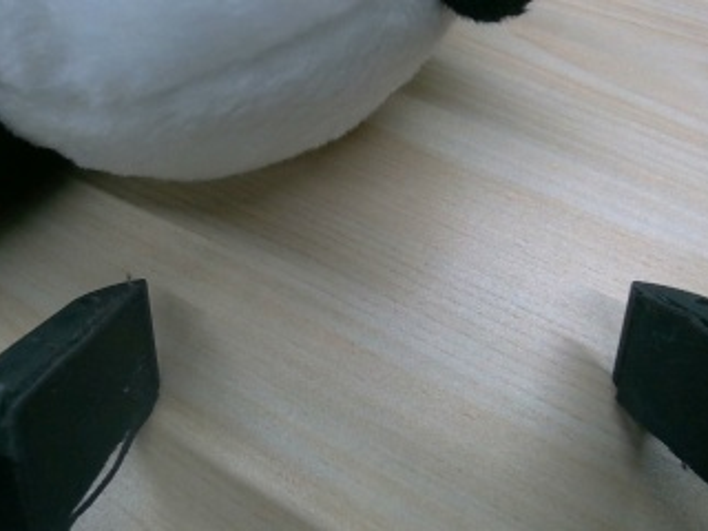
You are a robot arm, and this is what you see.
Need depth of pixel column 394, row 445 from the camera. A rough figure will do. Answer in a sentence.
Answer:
Looking through the camera, pixel column 394, row 445 is about 106 mm away.
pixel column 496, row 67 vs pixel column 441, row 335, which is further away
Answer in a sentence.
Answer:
Given pixel column 496, row 67 and pixel column 441, row 335, the farther one from the lens is pixel column 496, row 67.
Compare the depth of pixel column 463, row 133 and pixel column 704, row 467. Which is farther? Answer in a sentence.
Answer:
Seen from the camera, of pixel column 463, row 133 and pixel column 704, row 467 the further one is pixel column 463, row 133.
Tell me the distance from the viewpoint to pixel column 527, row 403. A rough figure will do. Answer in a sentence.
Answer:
The camera sees pixel column 527, row 403 at a depth of 109 mm.
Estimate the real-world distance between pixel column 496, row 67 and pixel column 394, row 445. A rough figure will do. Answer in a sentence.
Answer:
A string stretched from pixel column 496, row 67 to pixel column 394, row 445 would measure 118 mm.
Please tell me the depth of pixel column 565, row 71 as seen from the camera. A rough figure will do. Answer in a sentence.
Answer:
From the viewpoint of this photo, pixel column 565, row 71 is 151 mm away.
